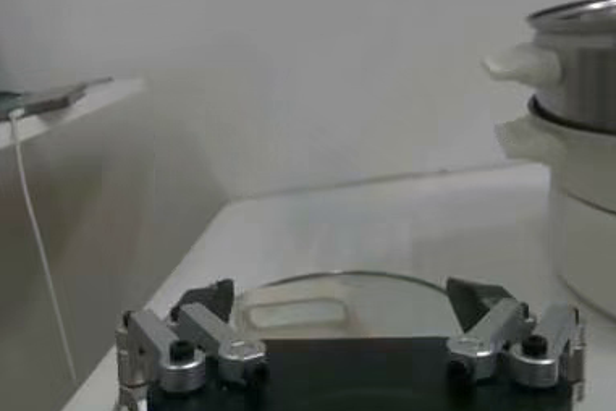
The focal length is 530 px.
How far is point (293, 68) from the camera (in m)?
0.76
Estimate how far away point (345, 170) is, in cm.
79.0
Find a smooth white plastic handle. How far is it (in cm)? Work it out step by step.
Position in the image: (526, 63)
Opposite edges: (489, 56), (561, 71)
Apparent span = √((561 − 489)² + (71 − 56)²) = 74 px
Physical span ≈ 5.6 cm
Distance from the camera = focal length × physical span ÷ apparent span = 530 × 5.6 ÷ 74 = 40.1 cm
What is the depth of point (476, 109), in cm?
73.8
